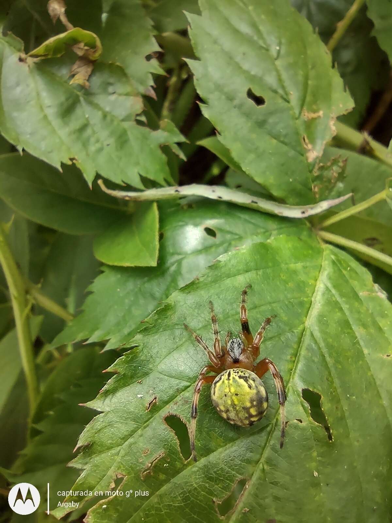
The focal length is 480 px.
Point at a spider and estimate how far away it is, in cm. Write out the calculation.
Location: (236, 376)
Edge pixels: (241, 426), (244, 288)
Apparent size = √((244 − 241)² + (426 − 288)²) = 138 px
Real size ≈ 2.4 cm
Depth = focal length × real size / apparent size = 480 × 2.4 / 138 = 8.3 cm
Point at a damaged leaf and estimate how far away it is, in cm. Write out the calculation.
Location: (171, 268)
Edge pixels: (56, 344), (256, 211)
Apparent size = √((256 − 56)² + (344 − 211)²) = 240 px
Real size ≈ 4.6 cm
Depth = focal length × real size / apparent size = 480 × 4.6 / 240 = 9.2 cm
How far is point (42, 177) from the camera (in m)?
0.103
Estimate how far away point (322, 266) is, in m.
0.090
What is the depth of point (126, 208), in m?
0.109
